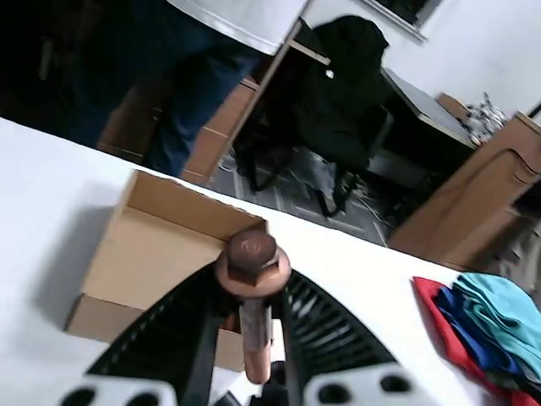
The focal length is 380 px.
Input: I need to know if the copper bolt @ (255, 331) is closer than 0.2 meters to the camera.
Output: yep
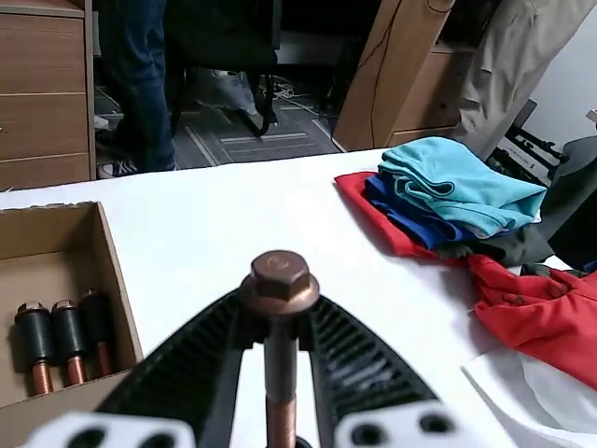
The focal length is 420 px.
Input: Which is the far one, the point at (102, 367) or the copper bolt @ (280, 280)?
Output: the point at (102, 367)
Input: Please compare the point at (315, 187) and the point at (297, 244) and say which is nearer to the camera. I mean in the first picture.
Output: the point at (297, 244)
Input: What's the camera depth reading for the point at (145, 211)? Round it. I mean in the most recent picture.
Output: ~0.4 meters
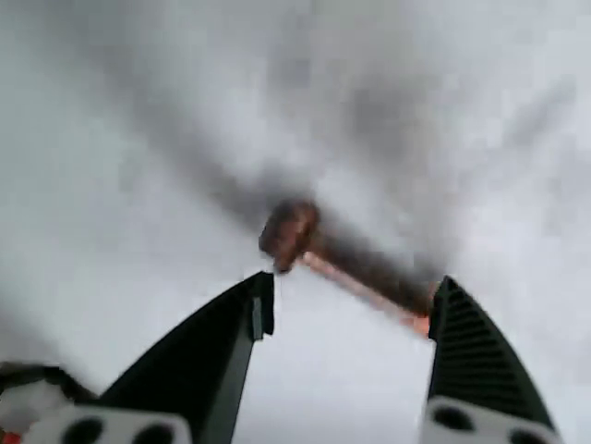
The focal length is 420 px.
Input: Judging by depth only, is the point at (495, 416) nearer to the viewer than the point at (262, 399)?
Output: yep
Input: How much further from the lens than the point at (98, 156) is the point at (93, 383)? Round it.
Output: ~0.1 meters
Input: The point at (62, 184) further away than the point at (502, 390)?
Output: yep
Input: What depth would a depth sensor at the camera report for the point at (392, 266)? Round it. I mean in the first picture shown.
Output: ~0.6 meters
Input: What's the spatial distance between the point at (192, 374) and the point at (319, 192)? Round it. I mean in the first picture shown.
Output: ~2.2 meters
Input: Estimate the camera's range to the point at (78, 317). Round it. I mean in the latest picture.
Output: ~0.2 meters
